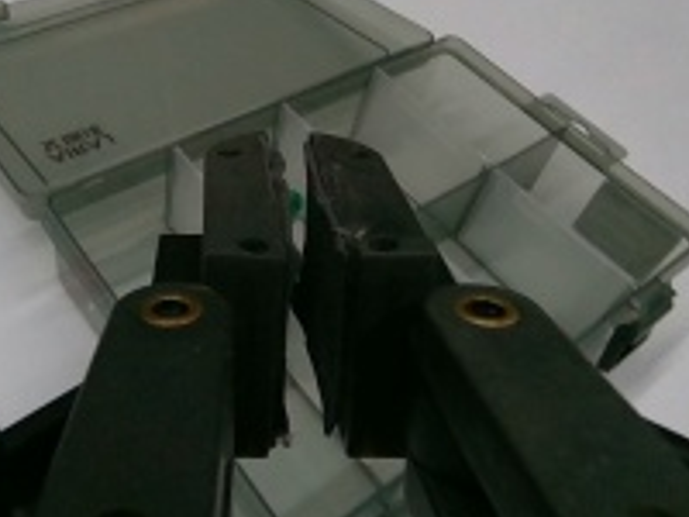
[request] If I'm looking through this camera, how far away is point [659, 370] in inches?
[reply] Point [659, 370] is at a depth of 11.7 in.
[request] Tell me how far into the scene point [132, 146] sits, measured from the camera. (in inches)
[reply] The camera is separated from point [132, 146] by 11.3 in.
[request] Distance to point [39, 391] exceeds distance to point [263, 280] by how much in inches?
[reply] Point [39, 391] is farther from the camera than point [263, 280] by 5.8 in.
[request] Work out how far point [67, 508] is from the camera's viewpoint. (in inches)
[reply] Measured from the camera, point [67, 508] is 2.0 in away.
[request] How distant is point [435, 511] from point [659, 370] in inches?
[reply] The distance separating point [659, 370] and point [435, 511] is roughly 9.6 in.
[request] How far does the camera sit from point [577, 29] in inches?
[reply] Point [577, 29] appears at a camera distance of 17.3 in.
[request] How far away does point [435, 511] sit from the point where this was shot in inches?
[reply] Along the camera's viewing axis, point [435, 511] is 3.1 in out.
